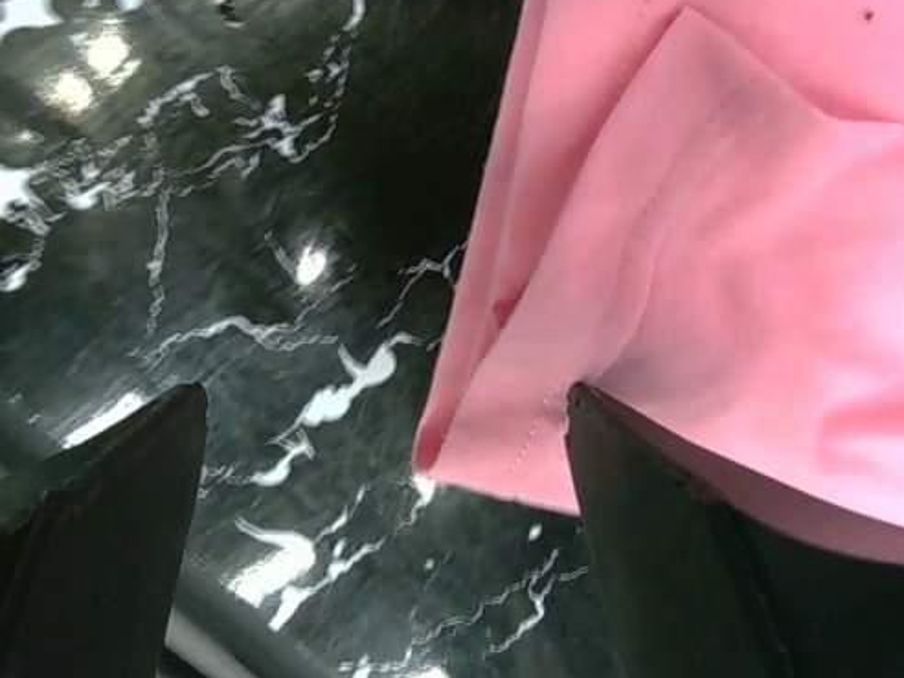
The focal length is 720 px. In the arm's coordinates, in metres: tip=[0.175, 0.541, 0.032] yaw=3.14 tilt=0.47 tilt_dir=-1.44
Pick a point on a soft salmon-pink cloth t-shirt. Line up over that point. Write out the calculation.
Soft salmon-pink cloth t-shirt: at (723, 225)
Going straight down, the gripper lands at: (387, 358)
Error right in the picture ~ 0.065 m
Error up in the picture ~ 0.036 m
Picture right, in the arm's axes = (cos(yaw), sin(yaw)) = (cos(3.14), sin(3.14)) = (-1.000, 0.002)
Picture up, in the arm's axes = (-sin(yaw), cos(yaw)) = (-0.002, -1.000)
Move = error right * picture right + error up * picture up = 0.065 * (-1.000, 0.002) + 0.036 * (-0.002, -1.000) = (-0.065, -0.036) m
New position = tip + move = (0.175, 0.541) + (-0.065, -0.036) = (0.110, 0.505) m
Length of the move = sqrt((-0.065)**2 + (-0.036)**2) = 0.074 m
Lined up before the move (within 0.02 m)? 0.074 >= 0.02, so no
